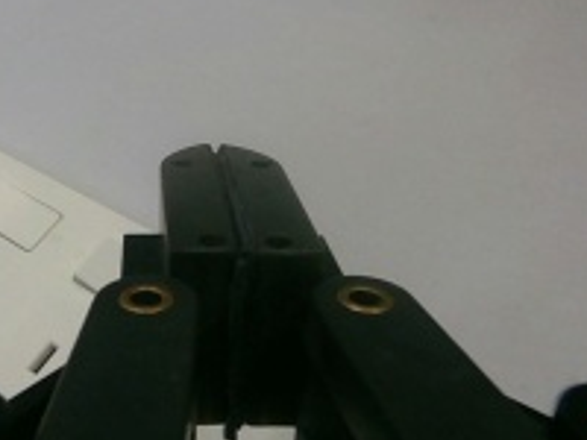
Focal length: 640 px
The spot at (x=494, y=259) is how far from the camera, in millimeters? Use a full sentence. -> The depth of the spot at (x=494, y=259) is 184 mm.
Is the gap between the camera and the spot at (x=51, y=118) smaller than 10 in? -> yes
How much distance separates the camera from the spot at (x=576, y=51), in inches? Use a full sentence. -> The distance from the camera to the spot at (x=576, y=51) is 9.2 in.
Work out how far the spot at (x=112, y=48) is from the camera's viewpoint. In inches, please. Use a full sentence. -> Looking through the camera, the spot at (x=112, y=48) is about 9.4 in away.
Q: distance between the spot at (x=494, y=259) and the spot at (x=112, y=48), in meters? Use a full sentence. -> Going straight from the spot at (x=494, y=259) to the spot at (x=112, y=48) covers 0.155 m.
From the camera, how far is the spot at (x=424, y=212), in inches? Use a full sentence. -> The range from the camera to the spot at (x=424, y=212) is 7.6 in.
